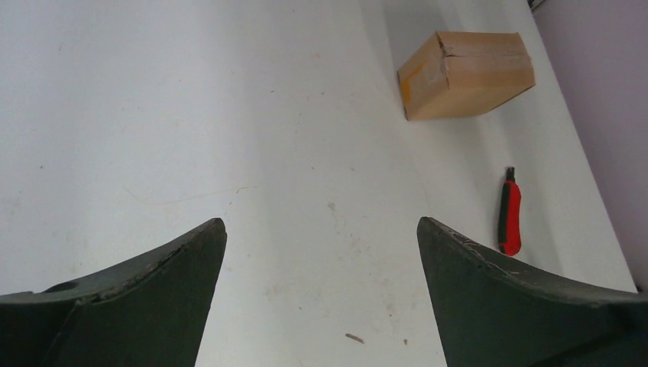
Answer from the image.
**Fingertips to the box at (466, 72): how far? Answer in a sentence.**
The box is located 17.0 inches from the end effector's fingertips.

